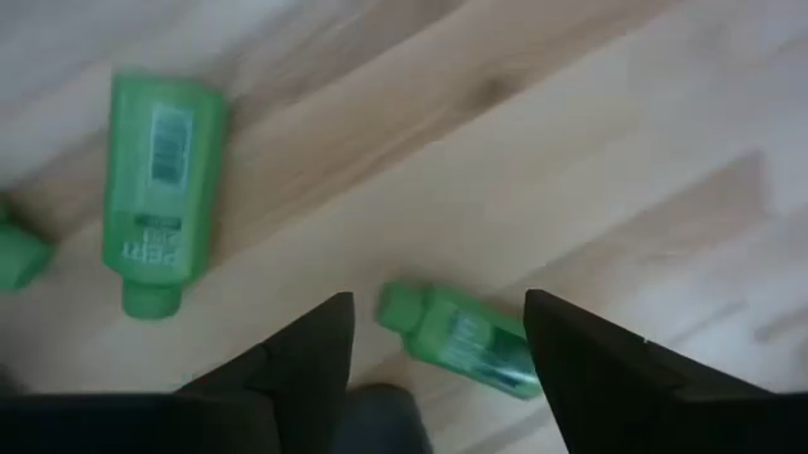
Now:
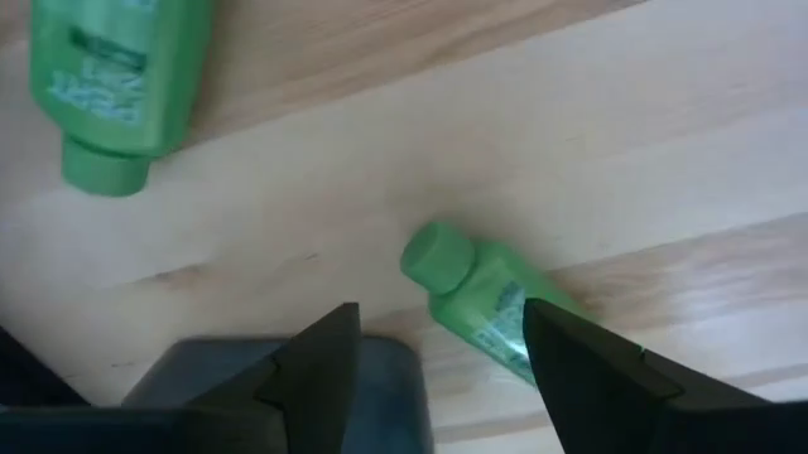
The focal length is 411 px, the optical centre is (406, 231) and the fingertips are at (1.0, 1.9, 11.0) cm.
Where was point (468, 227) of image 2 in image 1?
[417, 281]
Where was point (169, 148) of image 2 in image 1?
[196, 274]
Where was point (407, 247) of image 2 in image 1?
[375, 304]
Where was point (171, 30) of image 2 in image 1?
[193, 198]
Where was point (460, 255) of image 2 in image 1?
[413, 300]
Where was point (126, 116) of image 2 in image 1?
[170, 259]
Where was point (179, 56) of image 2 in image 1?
[201, 213]
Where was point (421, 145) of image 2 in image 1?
[367, 234]
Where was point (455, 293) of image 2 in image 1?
[418, 329]
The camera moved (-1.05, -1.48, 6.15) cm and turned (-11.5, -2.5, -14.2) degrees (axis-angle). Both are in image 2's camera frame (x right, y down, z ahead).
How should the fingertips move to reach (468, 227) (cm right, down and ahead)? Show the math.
Match in image 1: (417, 281)
Lens distortion: small
Without the rotation = (417, 281) rotated by (11.5, 2.5, 14.2) degrees = (432, 202)
Shift in x = 432 − 468 = -36 px
Pixels from centre = 432 − 406 = 26 px
Depth = (focal length × move right − pixels from centre × move ahead) ÷ shift = (411 × (-1.05) − 26 × 6.15) ÷ (-36) = (-431.55 − 159.9) ÷ (-36) = -591.45 ÷ (-36) = 16.4 cm
Right of the camera = (x − centre x) × depth ÷ focal length = (468 − 406) × 16.4 ÷ 411 = 2.5 cm
Down from the camera = (y − centre y) × depth ÷ focal length = (227 − 231) × 16.4 ÷ 411 = -0.2 cm
Offset = (right, down, depth) − fingertips = (2.5, -0.2, 16.4) − (1.0, 1.9, 11.0) = (1.5, -2.1, 5.4) cm
Between the fingers? no
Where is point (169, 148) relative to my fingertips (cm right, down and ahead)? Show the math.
Match in image 1: (196, 274)
Lens distortion: small
Without the rotation = (196, 274) rotated by (11.5, 2.5, 14.2) degrees = (222, 142)
Shift in x = 222 − 169 = 53 px
Pixels from centre = 222 − 406 = -184 px
Depth = (focal length × move right − pixels from centre × move ahead) ÷ shift = (411 × (-1.05) − (-184) × 6.15) ÷ 53 = (-431.55 − (-1131.6)) ÷ 53 = 700.05 ÷ 53 = 13.2 cm
Right of the camera = (x − centre x) × depth ÷ focal length = (169 − 406) × 13.2 ÷ 411 = -7.6 cm
Down from the camera = (y − centre y) × depth ÷ focal length = (148 − 231) × 13.2 ÷ 411 = -2.7 cm
Offset = (right, down, depth) − fingertips = (-7.6, -2.7, 13.2) − (1.0, 1.9, 11.0) = (-8.6, -4.6, 2.2) cm
Between the fingers? no
